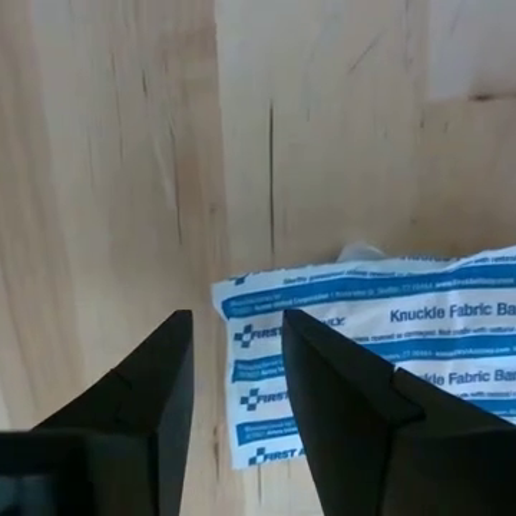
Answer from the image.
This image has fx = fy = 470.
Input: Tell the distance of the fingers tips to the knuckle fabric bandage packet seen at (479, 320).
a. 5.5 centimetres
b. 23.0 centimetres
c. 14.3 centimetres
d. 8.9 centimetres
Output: a
